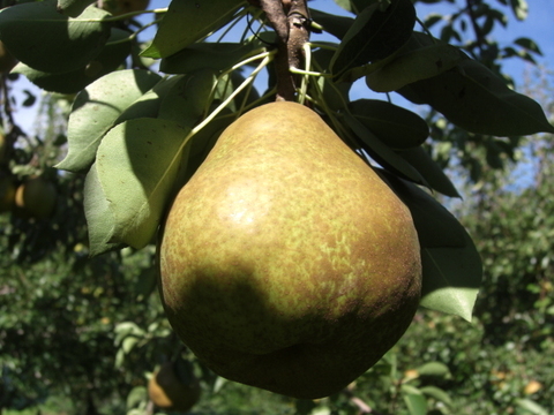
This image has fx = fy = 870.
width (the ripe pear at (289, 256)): 8 centimetres
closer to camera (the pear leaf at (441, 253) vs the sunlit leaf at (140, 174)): the sunlit leaf
